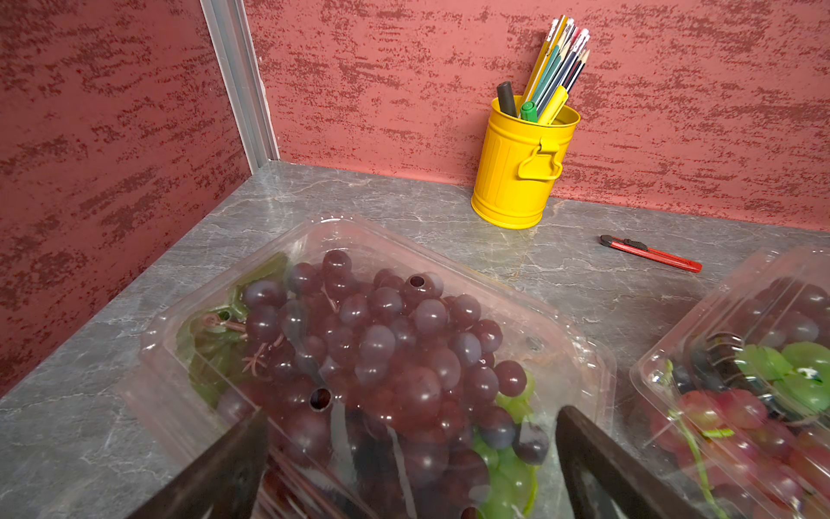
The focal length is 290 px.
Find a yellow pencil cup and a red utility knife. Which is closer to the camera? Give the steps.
Yellow pencil cup: at (523, 154), depth ≈ 29.7 cm
Red utility knife: at (629, 245), depth ≈ 32.7 cm
Compare the depths: 29.7 < 32.7
Closer: yellow pencil cup
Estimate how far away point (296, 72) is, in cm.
38.9
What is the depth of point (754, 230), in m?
0.379
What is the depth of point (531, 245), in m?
0.333
